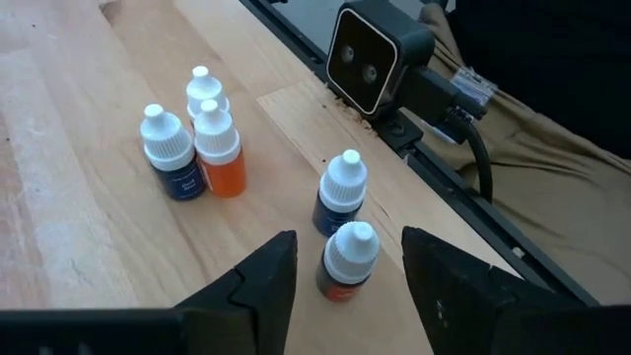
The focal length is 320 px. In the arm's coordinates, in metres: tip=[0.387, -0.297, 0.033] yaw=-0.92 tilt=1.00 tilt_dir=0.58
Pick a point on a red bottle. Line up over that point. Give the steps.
Red bottle: pixel (344, 268)
Where the gripper would land: (347, 237)
Offset right in the picture ~ -0.003 m
Offset up in the picture ~ -0.012 m
Picture right, in the arm's axes = (cos(yaw), sin(yaw)) = (cos(-0.92), sin(-0.92)) = (0.606, -0.796)
Picture up, in the arm's axes = (-sin(yaw), cos(yaw)) = (0.796, 0.606)
Move = offset right * picture right + offset up * picture up = -0.003 * (0.606, -0.796) + (-0.012) * (0.796, 0.606) = (-0.011, -0.005) m
Target = tip + move = (0.387, -0.297) + (-0.011, -0.005) = (0.376, -0.302) m
Length of the move = sqrt((-0.011)**2 + (-0.005)**2) = 0.012 m
Already lined up (within 0.02 m)? 0.012 < 0.02, so yes
